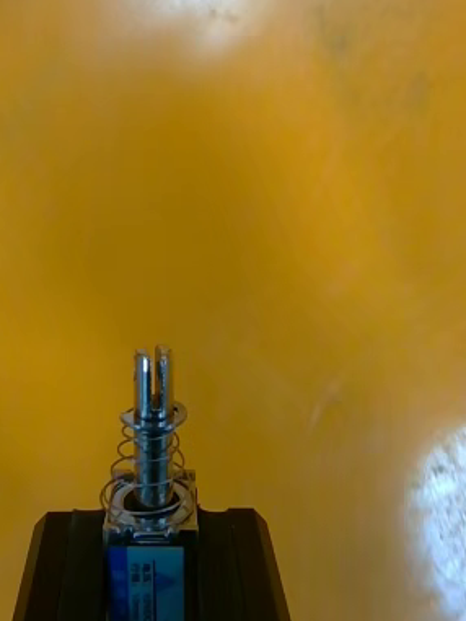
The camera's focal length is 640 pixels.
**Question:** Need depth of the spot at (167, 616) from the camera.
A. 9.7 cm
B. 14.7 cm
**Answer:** A

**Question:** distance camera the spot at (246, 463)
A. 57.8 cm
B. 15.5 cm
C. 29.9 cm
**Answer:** B

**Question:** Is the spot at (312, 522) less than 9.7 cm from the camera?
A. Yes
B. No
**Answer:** B

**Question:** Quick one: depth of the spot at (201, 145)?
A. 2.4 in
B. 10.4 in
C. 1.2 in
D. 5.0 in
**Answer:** D

